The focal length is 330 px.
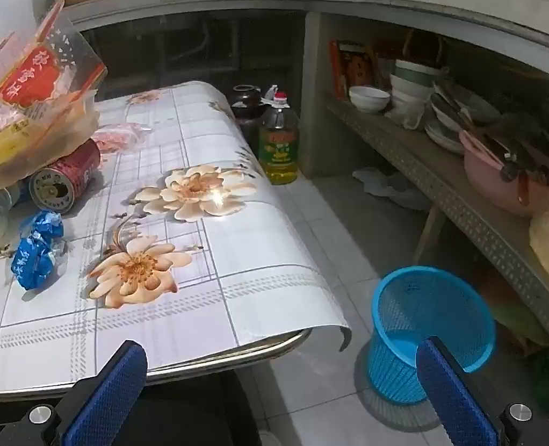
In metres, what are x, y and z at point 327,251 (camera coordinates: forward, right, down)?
(0.978, 0.158, 0.084)

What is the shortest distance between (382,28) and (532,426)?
1234 mm

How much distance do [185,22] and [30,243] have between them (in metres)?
1.216

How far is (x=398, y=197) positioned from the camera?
45.00 inches

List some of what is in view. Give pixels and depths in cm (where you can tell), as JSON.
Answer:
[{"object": "oil bottle", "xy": [279, 141], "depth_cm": 118.3}, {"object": "blue mesh bin", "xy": [427, 329]}, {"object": "pink basin", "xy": [497, 179]}]

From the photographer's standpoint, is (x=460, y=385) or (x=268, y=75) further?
(x=268, y=75)

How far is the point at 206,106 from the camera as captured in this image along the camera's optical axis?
0.598m

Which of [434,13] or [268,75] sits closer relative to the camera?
[434,13]

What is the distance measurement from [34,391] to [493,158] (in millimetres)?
712

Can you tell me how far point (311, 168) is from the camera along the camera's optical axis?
1270 millimetres

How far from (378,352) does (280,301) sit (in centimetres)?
42.2

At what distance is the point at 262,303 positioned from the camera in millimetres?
224

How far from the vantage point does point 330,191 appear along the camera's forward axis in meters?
1.244

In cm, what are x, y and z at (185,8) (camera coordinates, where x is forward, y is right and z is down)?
(99.1, -32.6, -78.8)

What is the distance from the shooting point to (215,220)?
0.300 meters

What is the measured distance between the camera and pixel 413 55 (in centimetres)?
102.4

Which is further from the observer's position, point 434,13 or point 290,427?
point 290,427

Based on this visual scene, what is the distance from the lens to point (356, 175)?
129.9 cm
